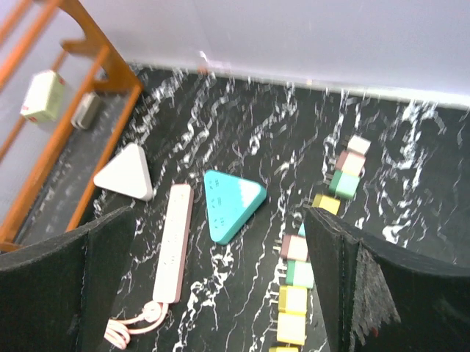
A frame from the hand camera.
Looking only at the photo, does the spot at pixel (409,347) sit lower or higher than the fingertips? lower
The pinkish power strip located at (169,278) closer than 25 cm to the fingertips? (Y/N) N
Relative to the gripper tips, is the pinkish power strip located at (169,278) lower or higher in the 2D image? lower
